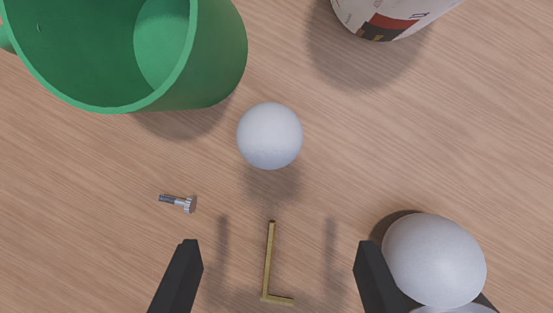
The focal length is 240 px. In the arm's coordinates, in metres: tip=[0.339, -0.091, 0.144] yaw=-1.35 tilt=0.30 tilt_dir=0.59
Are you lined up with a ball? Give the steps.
Ball: pixel (269, 135)
Where the gripper would land: (288, 196)
Gap right in the picture: about -0.008 m
Gap up in the picture: about 0.055 m
Picture right, in the arm's axes = (cos(yaw), sin(yaw)) = (cos(-1.35), sin(-1.35)) = (0.219, -0.976)
Picture up, in the arm's axes = (-sin(yaw), cos(yaw)) = (0.976, 0.219)
Move = gap right * picture right + gap up * picture up = -0.008 * (0.219, -0.976) + 0.055 * (0.976, 0.219) = (0.052, 0.020) m
Goal = tip + move = (0.339, -0.091) + (0.052, 0.020) = (0.391, -0.071) m
Length of the move = sqrt(0.052^2 + 0.020^2) = 0.056 m
Lined up (within 0.02 m)? 0.056 >= 0.02, so no
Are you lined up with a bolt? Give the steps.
Bolt: pixel (187, 203)
Where the gripper would land: (288, 196)
Gap right in the picture: about -0.079 m
Gap up in the picture: about -0.004 m
Picture right, in the arm's axes = (cos(yaw), sin(yaw)) = (cos(-1.35), sin(-1.35)) = (0.219, -0.976)
Picture up, in the arm's axes = (-sin(yaw), cos(yaw)) = (0.976, 0.219)
Move = gap right * picture right + gap up * picture up = -0.079 * (0.219, -0.976) + (-0.004) * (0.976, 0.219) = (-0.021, 0.076) m
Goal = tip + move = (0.339, -0.091) + (-0.021, 0.076) = (0.318, -0.015) m
Length of the move = sqrt((-0.021)^2 + 0.076^2) = 0.079 m
Lined up (within 0.02 m)? 0.079 >= 0.02, so no
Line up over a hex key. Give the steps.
Hex key: pixel (268, 270)
Where the gripper would land: (288, 196)
Gap right in the picture: about -0.017 m
Gap up in the picture: about -0.065 m
Picture right, in the arm's axes = (cos(yaw), sin(yaw)) = (cos(-1.35), sin(-1.35)) = (0.219, -0.976)
Picture up, in the arm's axes = (-sin(yaw), cos(yaw)) = (0.976, 0.219)
Move = gap right * picture right + gap up * picture up = -0.017 * (0.219, -0.976) + (-0.065) * (0.976, 0.219) = (-0.067, 0.002) m
Goal = tip + move = (0.339, -0.091) + (-0.067, 0.002) = (0.272, -0.089) m
Length of the move = sqrt((-0.067)^2 + 0.002^2) = 0.067 m
Lined up before the move (within 0.02 m)? 0.067 >= 0.02, so no
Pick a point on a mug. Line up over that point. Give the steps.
Mug: pixel (129, 51)
Where the gripper would land: (288, 196)
Gap right in the picture: about -0.114 m
Gap up in the picture: about 0.109 m
Picture right, in the arm's axes = (cos(yaw), sin(yaw)) = (cos(-1.35), sin(-1.35)) = (0.219, -0.976)
Picture up, in the arm's axes = (-sin(yaw), cos(yaw)) = (0.976, 0.219)
Move = gap right * picture right + gap up * picture up = -0.114 * (0.219, -0.976) + 0.109 * (0.976, 0.219) = (0.081, 0.135) m
Goal = tip + move = (0.339, -0.091) + (0.081, 0.135) = (0.420, 0.044) m
Length of the move = sqrt(0.081^2 + 0.135^2) = 0.157 m
Lined up before the move (within 0.02 m)? 0.157 >= 0.02, so no
